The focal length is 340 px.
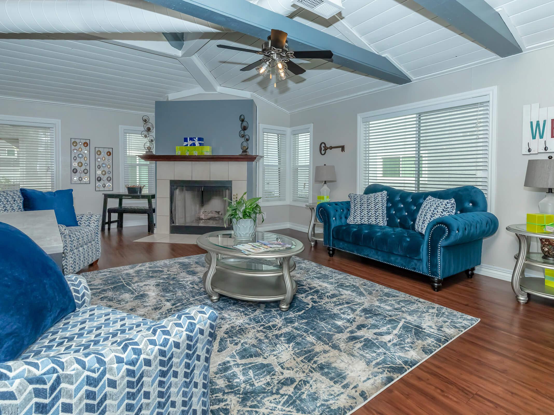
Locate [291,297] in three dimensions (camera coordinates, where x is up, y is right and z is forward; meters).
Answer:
(-0.72, 0.12, 2.67)

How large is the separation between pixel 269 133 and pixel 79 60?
3.21 m

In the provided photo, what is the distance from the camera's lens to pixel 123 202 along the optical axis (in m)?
7.08

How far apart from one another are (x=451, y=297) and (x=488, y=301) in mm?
307

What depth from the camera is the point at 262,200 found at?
660 centimetres

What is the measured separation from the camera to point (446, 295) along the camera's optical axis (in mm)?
3073

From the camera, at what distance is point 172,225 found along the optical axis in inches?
243

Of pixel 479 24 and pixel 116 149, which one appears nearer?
pixel 479 24

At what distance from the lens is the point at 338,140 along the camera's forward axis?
224 inches

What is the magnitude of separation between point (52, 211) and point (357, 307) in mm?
2661

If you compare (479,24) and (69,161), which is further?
(69,161)

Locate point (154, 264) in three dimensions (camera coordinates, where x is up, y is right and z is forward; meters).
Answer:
(-0.69, -1.48, 4.11)

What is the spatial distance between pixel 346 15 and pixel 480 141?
2.07 metres

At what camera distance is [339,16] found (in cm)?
358

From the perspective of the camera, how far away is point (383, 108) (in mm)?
4888

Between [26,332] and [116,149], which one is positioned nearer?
[26,332]

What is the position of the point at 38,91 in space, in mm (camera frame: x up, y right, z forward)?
(1944, -3988, 5796)

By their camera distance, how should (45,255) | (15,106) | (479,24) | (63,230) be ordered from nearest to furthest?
(45,255) → (479,24) → (63,230) → (15,106)

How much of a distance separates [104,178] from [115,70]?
2319mm

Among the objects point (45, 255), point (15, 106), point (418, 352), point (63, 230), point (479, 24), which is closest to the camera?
point (45, 255)

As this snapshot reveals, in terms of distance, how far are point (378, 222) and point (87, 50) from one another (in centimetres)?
464

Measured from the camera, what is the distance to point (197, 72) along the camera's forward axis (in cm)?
548

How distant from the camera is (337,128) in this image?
570 cm
